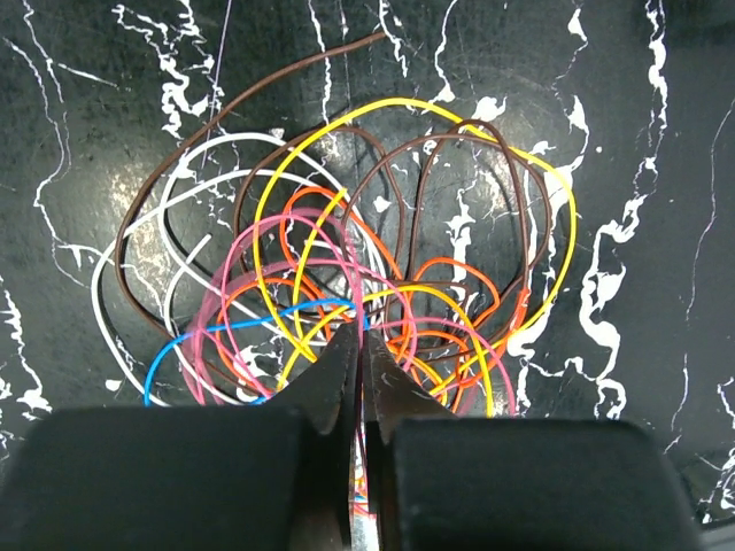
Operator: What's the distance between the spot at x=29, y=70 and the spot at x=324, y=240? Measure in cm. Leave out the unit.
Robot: 11.3
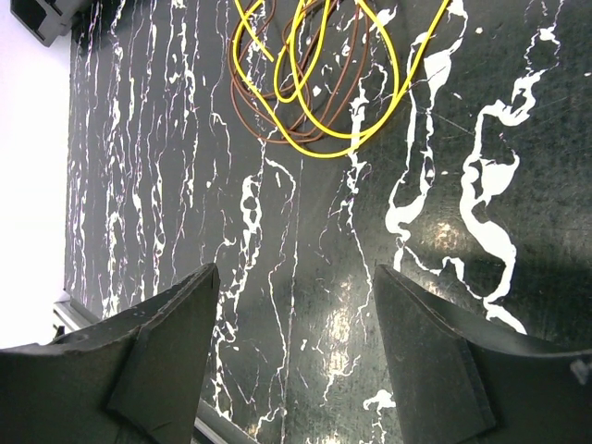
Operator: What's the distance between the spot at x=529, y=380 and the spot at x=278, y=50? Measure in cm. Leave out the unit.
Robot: 26.0
